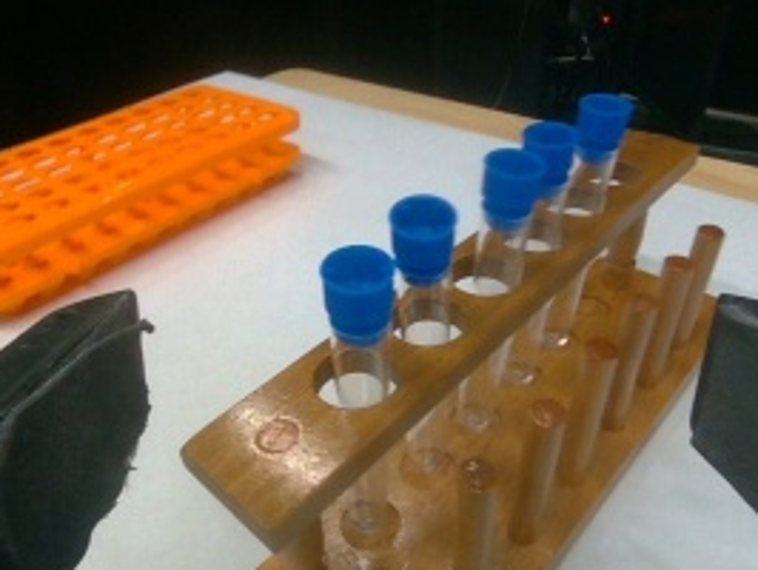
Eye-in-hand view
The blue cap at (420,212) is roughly 1.4 cm across.
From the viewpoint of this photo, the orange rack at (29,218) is 34.0 cm away.
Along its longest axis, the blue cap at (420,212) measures 2.2 cm.
